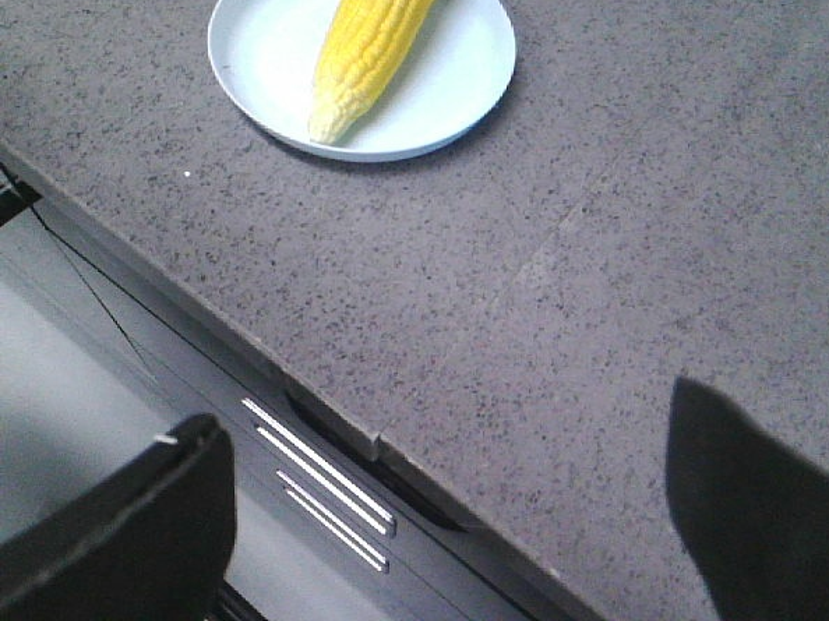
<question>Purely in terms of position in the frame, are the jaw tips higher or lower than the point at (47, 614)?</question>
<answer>higher</answer>
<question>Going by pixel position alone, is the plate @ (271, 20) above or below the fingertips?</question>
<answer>above</answer>
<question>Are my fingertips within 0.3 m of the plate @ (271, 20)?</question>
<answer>nope</answer>
